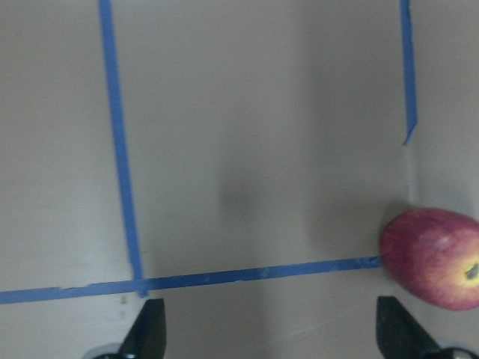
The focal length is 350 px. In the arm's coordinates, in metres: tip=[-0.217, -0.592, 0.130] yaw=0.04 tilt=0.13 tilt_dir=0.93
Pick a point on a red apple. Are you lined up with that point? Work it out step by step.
Red apple: pixel (428, 244)
Spot straight below the gripper: (245, 247)
Error right in the image ~ 0.125 m
Error up in the image ~ 0.009 m
Image right, in the arm's axes = (cos(yaw), sin(yaw)) = (cos(0.04), sin(0.04)) = (0.999, 0.040)
Image up, in the arm's axes = (-sin(yaw), cos(yaw)) = (-0.040, 0.999)
Move = error right * image right + error up * image up = 0.125 * (0.999, 0.040) + 0.009 * (-0.040, 0.999) = (0.125, 0.014) m
New position = tip + move = (-0.217, -0.592) + (0.125, 0.014) = (-0.092, -0.578) m
Length of the move = sqrt(0.125**2 + 0.014**2) = 0.126 m
Lined up (within 0.02 m)? 0.126 >= 0.02, so no
